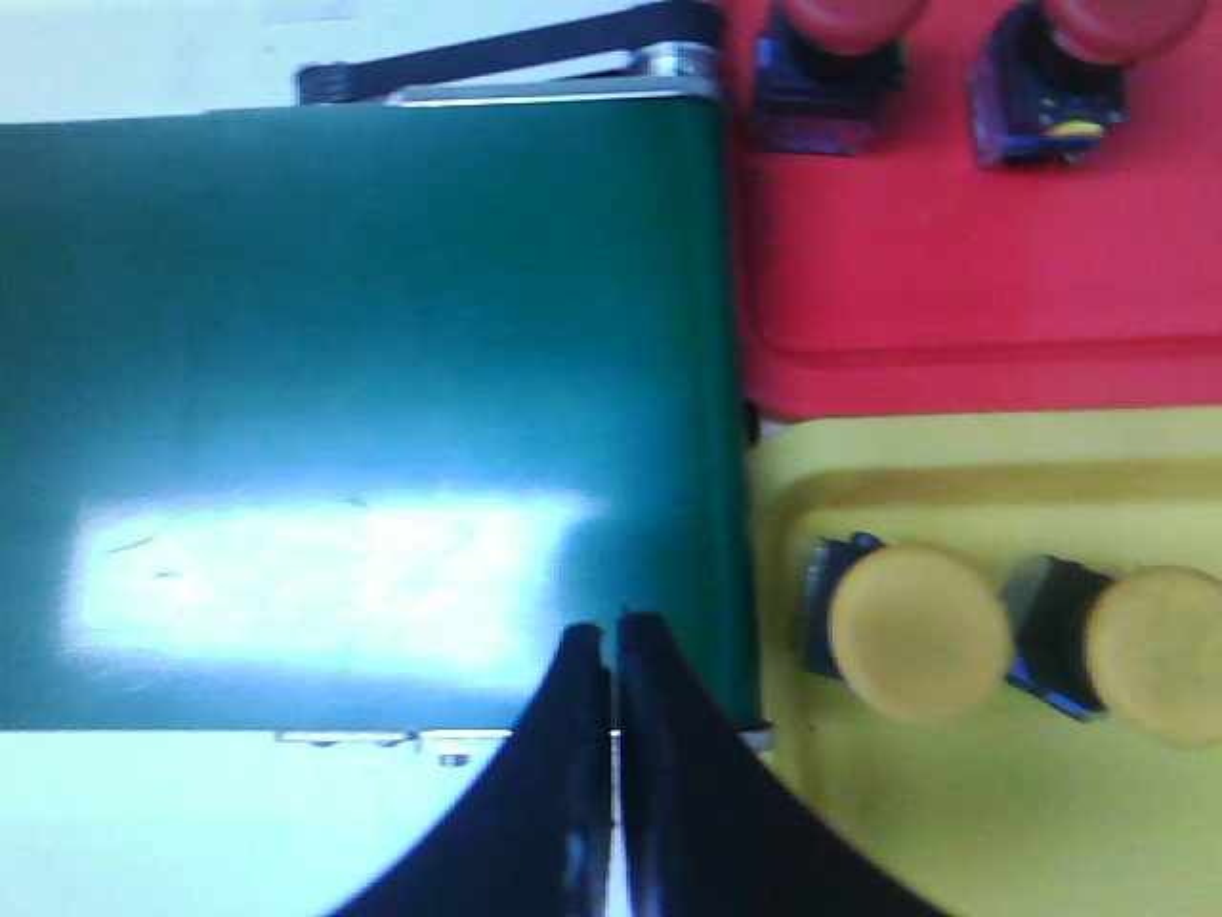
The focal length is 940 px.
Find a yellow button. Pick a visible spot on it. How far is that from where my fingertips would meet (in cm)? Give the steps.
Where the fingertips would meet: pixel (629, 694), depth ≈ 11.7 cm
Yellow button: pixel (923, 640), depth ≈ 20.4 cm
Forward = object depth - fingertip depth = 20.4 - 11.7 = 8.7 cm
Right of the fingertips ≈ 6.6 cm
Down from the fingertips ≈ 1.2 cm
Distance = sqrt(forward^2 + right^2 + down^2) = sqrt(8.7^2 + 6.6^2 + 1.2^2) = 11.0 cm
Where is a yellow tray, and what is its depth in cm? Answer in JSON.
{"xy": [1016, 810], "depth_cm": 27.1}
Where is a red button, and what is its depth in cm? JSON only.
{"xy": [1096, 29], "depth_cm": 22.1}
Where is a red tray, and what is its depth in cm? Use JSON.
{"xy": [923, 281], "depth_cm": 29.3}
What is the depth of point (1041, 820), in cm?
27.0
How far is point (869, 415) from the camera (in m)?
0.261
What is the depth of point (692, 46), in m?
0.230
